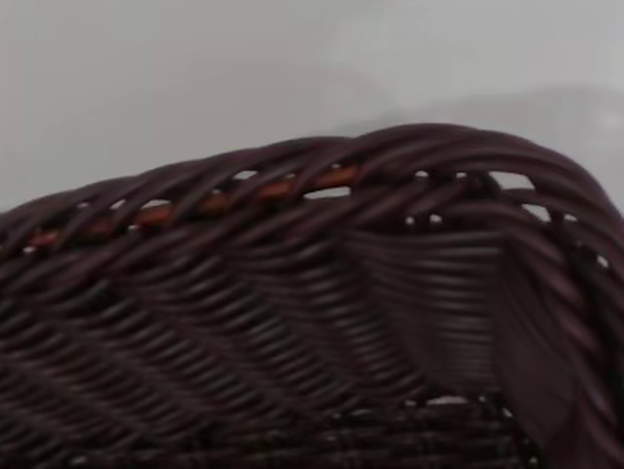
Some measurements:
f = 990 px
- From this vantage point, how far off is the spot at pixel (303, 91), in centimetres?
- 31 cm.
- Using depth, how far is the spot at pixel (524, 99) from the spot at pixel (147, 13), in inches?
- 5 in.
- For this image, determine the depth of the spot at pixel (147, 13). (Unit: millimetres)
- 328 mm.
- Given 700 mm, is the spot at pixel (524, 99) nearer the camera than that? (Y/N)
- Y.
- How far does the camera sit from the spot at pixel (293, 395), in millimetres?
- 269 mm.
